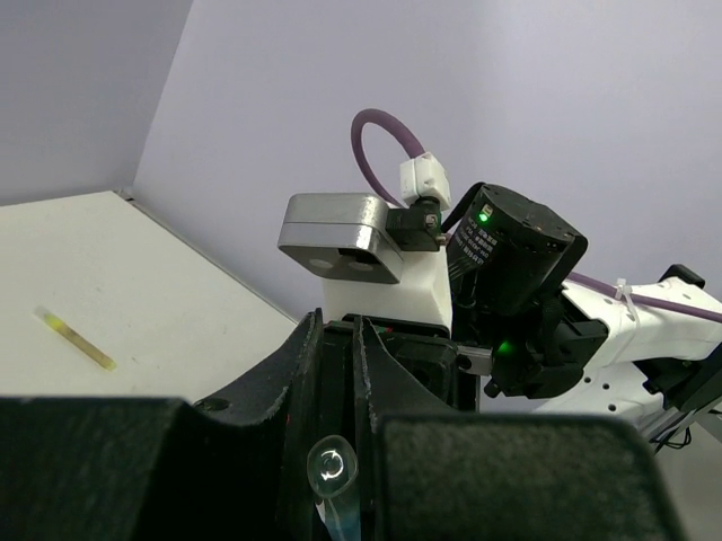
What's the depth of point 665,159 in this frame? Give it in inches. Round it.
=> 23 inches or so.
What's the depth of point 696,214 in this frame? Give it in inches. Round it.
=> 23 inches or so.
What's the depth of point 454,363 in this frame? Give it in inches. Round it.
=> 7 inches or so.
What's the depth of point 414,321 in this frame? Give it in inches. Round it.
=> 7 inches or so.
What's the depth of point 564,118 in this frame? Give it in inches. Round it.
=> 24 inches or so.
